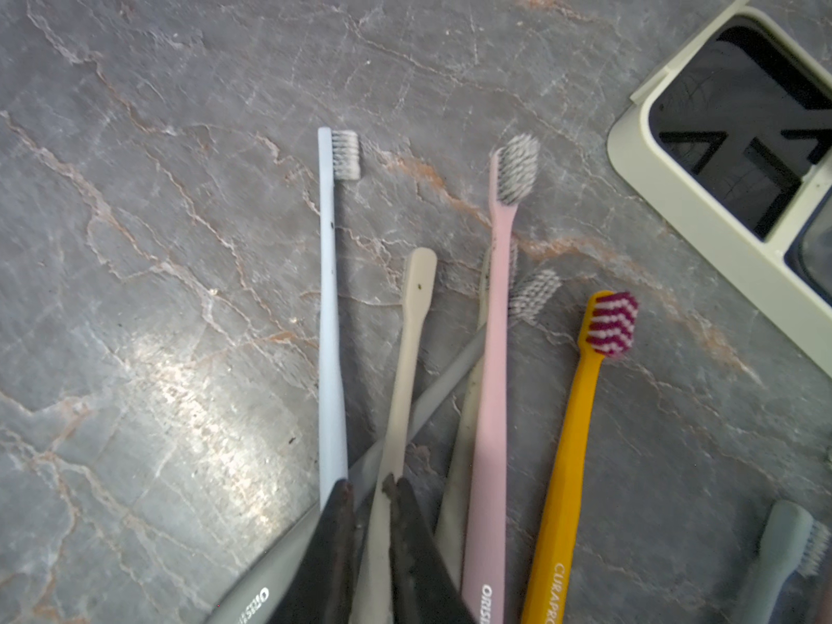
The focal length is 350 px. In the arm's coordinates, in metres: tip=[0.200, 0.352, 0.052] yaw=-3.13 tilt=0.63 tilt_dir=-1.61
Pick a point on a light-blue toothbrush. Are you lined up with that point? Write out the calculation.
Light-blue toothbrush: at (336, 141)
Where the gripper would land if it went straight down: (366, 467)
Offset right in the image ~ -0.014 m
Offset up in the image ~ 0.122 m
Image right, in the arm's axes = (cos(yaw), sin(yaw)) = (cos(-3.13), sin(-3.13)) = (-1.000, -0.012)
Image up, in the arm's axes = (-sin(yaw), cos(yaw)) = (0.012, -1.000)
Move = offset right * image right + offset up * image up = -0.014 * (-1.000, -0.012) + 0.122 * (0.012, -1.000) = (0.015, -0.122) m
Goal = tip + move = (0.200, 0.352) + (0.015, -0.122) = (0.215, 0.230) m
Distance to move = sqrt(0.015**2 + (-0.122)**2) = 0.123 m
Lined up (within 0.02 m)? 0.123 >= 0.02, so no
